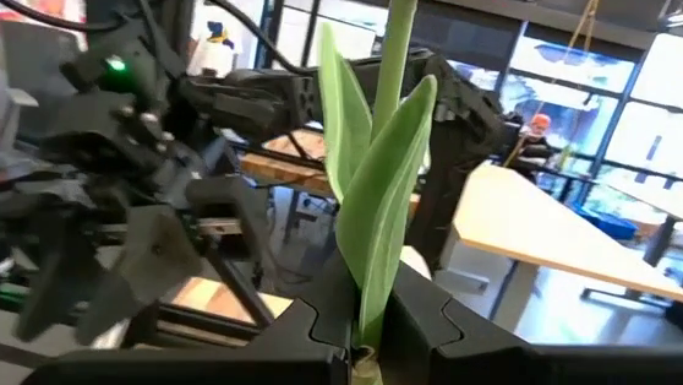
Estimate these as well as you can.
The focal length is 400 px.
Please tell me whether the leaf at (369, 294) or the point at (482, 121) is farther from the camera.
The point at (482, 121).
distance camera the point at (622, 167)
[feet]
15.5 feet.
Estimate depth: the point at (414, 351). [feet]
0.2 feet.
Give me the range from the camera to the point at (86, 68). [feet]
0.9 feet.
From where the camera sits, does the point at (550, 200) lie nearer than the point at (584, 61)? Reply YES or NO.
YES.
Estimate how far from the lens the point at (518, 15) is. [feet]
14.5 feet.
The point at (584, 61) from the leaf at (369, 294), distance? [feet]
17.7 feet.
